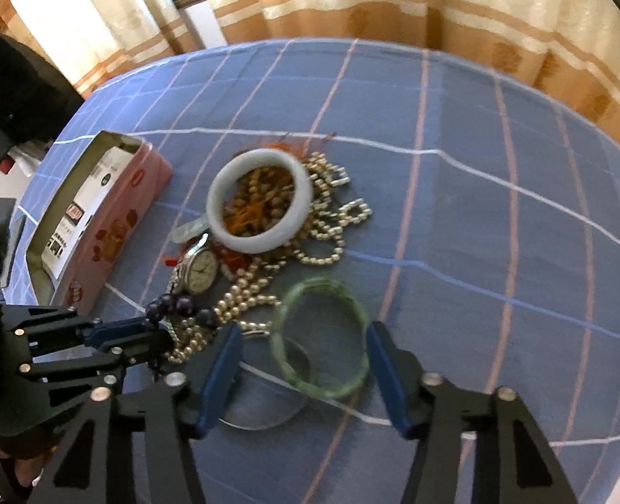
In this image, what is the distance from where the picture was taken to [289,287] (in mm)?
173

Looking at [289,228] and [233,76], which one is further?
[233,76]

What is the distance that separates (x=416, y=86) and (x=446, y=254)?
18.1cm

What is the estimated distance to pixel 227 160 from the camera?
22.6cm

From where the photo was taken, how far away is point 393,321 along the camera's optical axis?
5.96 inches

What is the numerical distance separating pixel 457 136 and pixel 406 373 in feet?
0.66

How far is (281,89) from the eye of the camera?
252mm

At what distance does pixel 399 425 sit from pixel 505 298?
0.13m

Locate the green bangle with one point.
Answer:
(321, 340)

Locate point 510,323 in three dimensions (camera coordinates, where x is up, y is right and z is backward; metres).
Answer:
(-0.046, 0.132, -0.136)

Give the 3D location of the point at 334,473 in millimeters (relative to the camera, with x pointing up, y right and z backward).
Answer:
(-134, 16, -122)

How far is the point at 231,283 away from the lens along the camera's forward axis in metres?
0.18

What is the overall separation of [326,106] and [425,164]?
110mm

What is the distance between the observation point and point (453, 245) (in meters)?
0.16

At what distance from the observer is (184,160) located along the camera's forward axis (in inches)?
9.45

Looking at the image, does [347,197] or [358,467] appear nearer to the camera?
[358,467]

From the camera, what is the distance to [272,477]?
126mm

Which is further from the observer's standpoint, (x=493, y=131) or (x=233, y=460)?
(x=493, y=131)
